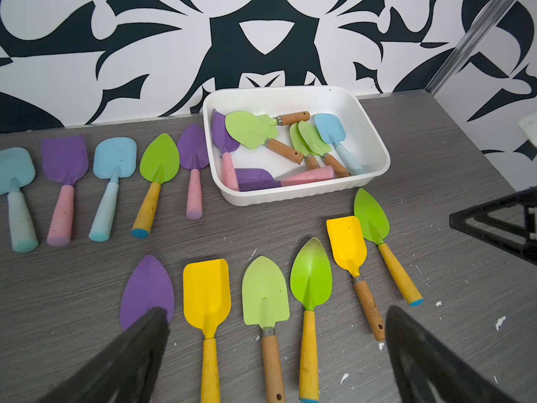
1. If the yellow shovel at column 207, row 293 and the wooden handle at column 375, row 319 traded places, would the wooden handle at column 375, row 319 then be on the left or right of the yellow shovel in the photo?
left
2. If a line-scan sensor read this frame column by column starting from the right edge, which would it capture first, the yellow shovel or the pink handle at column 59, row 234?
the yellow shovel
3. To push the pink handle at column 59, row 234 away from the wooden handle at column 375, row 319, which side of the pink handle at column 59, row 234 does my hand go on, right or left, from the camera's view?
right
